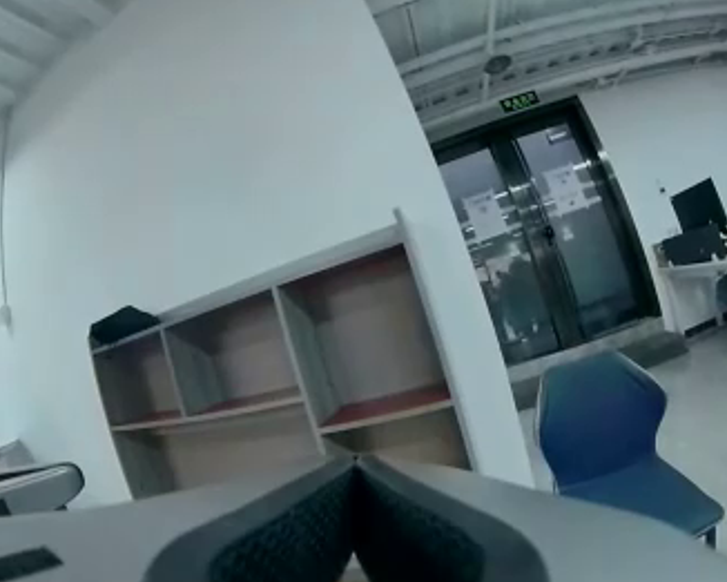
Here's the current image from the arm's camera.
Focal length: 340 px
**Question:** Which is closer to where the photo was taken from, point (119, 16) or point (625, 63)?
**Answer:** point (119, 16)

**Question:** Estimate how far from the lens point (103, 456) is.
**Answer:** 92.4 cm

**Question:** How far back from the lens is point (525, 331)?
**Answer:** 312.5 cm

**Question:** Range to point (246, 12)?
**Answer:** 79.0 cm

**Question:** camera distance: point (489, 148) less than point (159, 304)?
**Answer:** no

